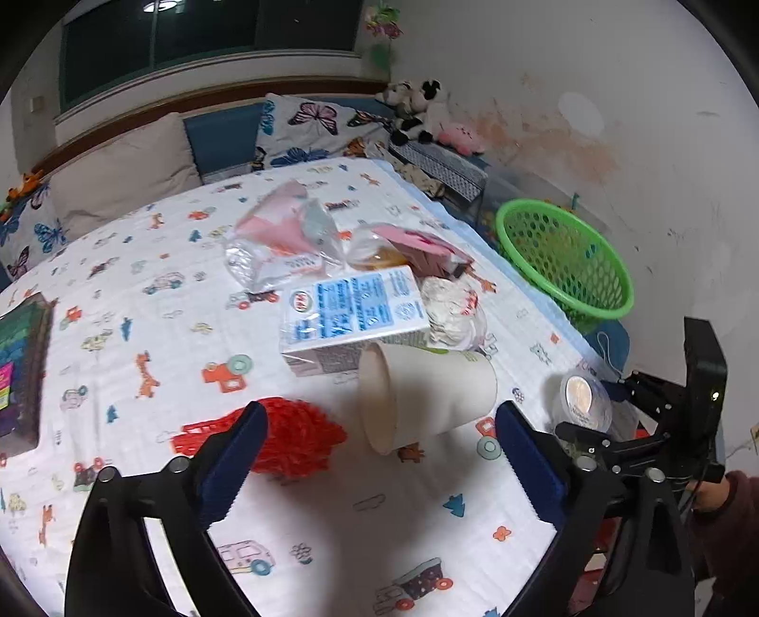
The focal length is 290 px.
When the white paper cup near <427, 394> and the blue milk carton near <351, 308> are compared by distance to the camera, the closer is the white paper cup.
The blue milk carton near <351, 308> is roughly 6.6cm across.
Tip to tip, the blue milk carton near <351, 308> measures about 10.4cm.
